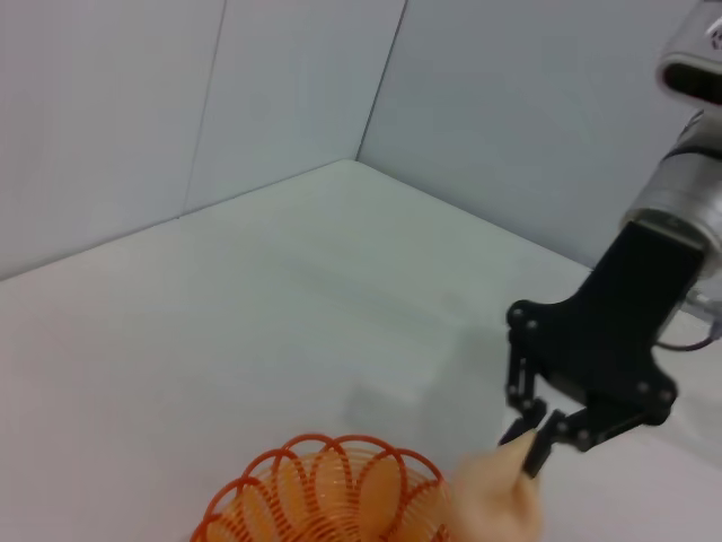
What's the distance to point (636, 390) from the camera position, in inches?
Approximately 14.2 in.
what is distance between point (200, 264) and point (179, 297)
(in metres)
0.064 m
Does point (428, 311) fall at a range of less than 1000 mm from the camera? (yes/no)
Yes.
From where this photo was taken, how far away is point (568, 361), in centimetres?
Looks like 37.8 cm.
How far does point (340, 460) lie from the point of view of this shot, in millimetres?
About 401 mm.
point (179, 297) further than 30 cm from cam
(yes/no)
Yes.
